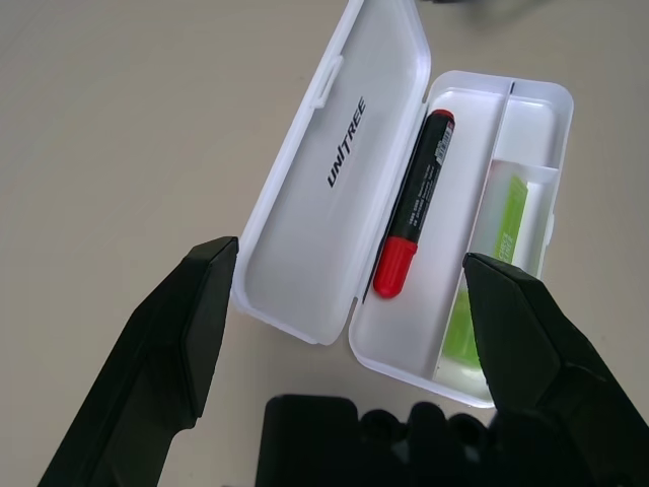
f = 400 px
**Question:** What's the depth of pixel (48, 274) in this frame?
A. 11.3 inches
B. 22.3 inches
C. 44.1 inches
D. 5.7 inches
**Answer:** A

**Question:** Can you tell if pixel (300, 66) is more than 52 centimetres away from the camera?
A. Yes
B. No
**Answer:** B

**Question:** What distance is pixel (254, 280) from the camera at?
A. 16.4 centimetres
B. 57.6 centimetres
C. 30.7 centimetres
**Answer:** A

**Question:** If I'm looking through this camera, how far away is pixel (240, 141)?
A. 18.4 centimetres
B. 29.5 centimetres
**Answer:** B

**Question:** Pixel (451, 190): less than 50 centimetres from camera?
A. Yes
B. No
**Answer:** A

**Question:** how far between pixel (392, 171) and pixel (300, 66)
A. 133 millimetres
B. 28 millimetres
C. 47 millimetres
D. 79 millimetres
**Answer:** A

